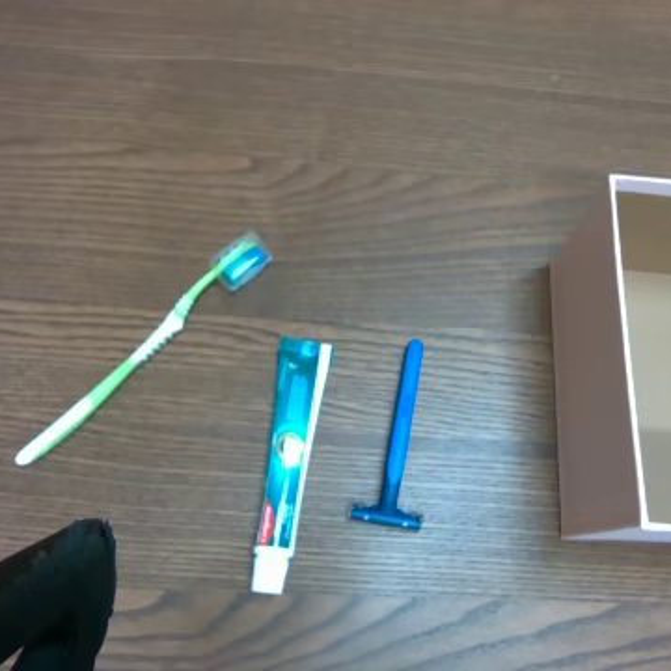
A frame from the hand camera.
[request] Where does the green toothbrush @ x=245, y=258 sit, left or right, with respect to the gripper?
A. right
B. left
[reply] B. left
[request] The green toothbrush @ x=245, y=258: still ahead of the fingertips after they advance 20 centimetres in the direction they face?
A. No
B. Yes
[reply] B. Yes
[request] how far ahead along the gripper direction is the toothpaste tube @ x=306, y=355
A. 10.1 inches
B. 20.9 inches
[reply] A. 10.1 inches
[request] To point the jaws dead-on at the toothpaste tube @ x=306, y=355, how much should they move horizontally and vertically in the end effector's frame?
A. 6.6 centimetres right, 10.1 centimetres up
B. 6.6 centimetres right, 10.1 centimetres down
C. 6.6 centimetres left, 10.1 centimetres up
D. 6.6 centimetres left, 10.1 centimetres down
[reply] D. 6.6 centimetres left, 10.1 centimetres down
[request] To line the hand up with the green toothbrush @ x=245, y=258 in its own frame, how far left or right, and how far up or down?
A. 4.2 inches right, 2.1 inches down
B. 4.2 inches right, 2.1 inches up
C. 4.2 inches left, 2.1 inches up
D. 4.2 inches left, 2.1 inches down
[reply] D. 4.2 inches left, 2.1 inches down
